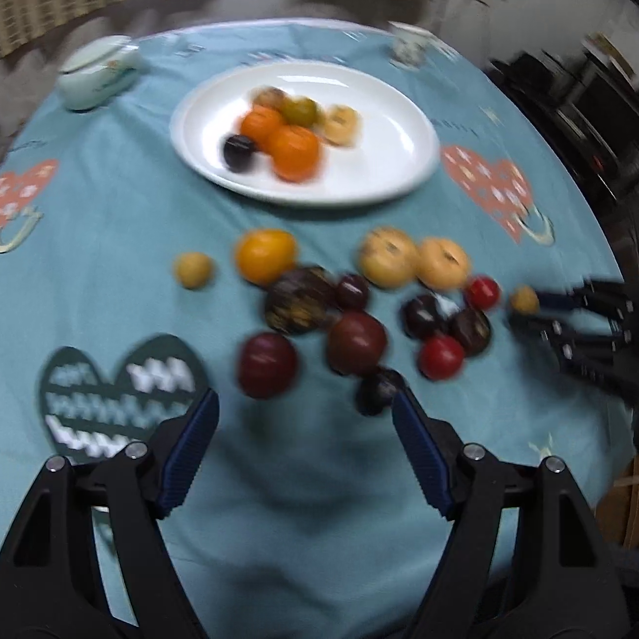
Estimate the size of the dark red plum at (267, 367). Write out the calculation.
True size ≈ 3.9 cm
Opposite edges: (265, 400), (270, 332)
Apparent size = √((270 − 265)² + (400 − 332)²) = 68 px
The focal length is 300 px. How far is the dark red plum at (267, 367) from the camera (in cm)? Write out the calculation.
Distance from the camera = focal length × true size / apparent size = 300 × 3.9 / 68 = 17.2 cm
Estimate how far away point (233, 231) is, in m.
0.22
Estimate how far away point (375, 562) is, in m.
0.14
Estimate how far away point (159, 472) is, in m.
0.07
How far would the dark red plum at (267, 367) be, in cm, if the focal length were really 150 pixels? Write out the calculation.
Distance from the camera = focal length × true size / apparent size = 150 × 3.9 / 68 = 8.6 cm
